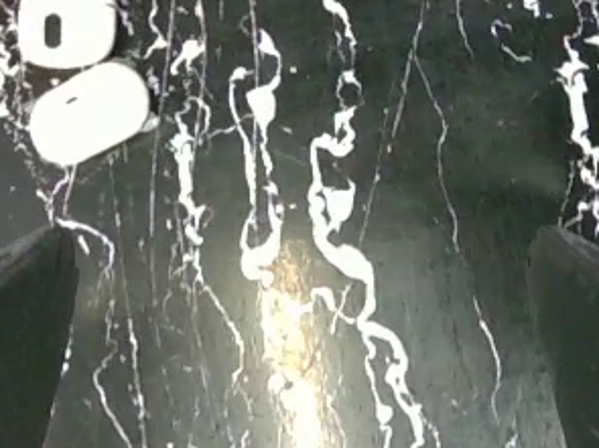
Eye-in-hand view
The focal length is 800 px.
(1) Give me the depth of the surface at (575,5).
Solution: 33.6 cm
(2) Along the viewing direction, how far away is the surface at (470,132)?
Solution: 35.4 cm
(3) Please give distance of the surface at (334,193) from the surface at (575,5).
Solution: 13.7 cm
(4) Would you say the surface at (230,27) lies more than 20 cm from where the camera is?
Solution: yes
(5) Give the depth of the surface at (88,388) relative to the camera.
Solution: 42.8 cm
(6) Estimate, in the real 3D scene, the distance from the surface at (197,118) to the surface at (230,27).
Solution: 4.9 cm
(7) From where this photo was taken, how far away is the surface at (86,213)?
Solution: 42.2 cm
